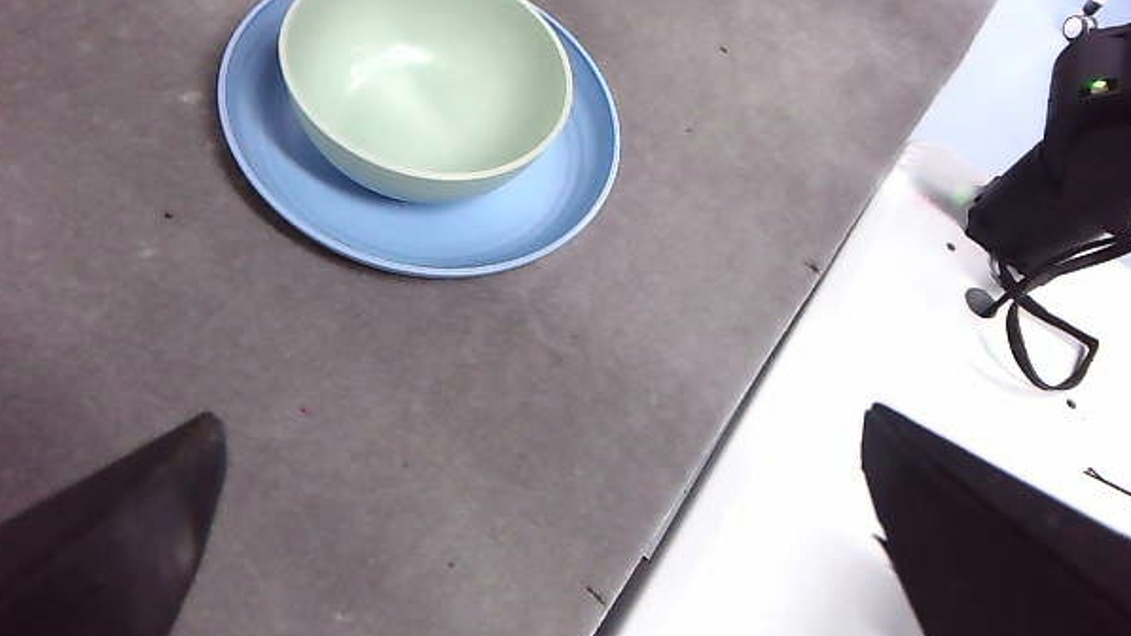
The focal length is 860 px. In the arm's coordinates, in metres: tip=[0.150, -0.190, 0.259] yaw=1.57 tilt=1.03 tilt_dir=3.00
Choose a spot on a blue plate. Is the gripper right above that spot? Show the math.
Blue plate: pixel (550, 199)
Going straight down, the gripper lands: below the picture
Error right in the picture ≈ 0.052 m
Error up in the picture ≈ 0.229 m
Picture right, in the arm's axes = (cos(yaw), sin(yaw)) = (cos(1.57), sin(1.57)) = (0.001, 1.000)
Picture up, in the arm's axes = (-sin(yaw), cos(yaw)) = (-1.000, 0.001)
Move = error right * picture right + error up * picture up = 0.052 * (0.001, 1.000) + 0.229 * (-1.000, 0.001) = (-0.229, 0.052) m
Target = tip + move = (0.150, -0.190) + (-0.229, 0.052) = (-0.079, -0.138) m
Distance to move = sqrt((-0.229)^2 + 0.052^2) = 0.235 m
Lined up (within 0.02 m)? 0.235 >= 0.02, so no
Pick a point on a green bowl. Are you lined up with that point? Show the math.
Green bowl: pixel (427, 74)
Going straight down, the gripper lands: below the picture
Error right in the picture ≈ -0.018 m
Error up in the picture ≈ 0.298 m
Picture right, in the arm's axes = (cos(yaw), sin(yaw)) = (cos(1.57), sin(1.57)) = (0.001, 1.000)
Picture up, in the arm's axes = (-sin(yaw), cos(yaw)) = (-1.000, 0.001)
Move = error right * picture right + error up * picture up = -0.018 * (0.001, 1.000) + 0.298 * (-1.000, 0.001) = (-0.298, -0.018) m
Target = tip + move = (0.150, -0.190) + (-0.298, -0.018) = (-0.148, -0.208) m
Distance to move = sqrt((-0.298)^2 + (-0.018)^2) = 0.299 m
Lined up (within 0.02 m)? 0.299 >= 0.02, so no
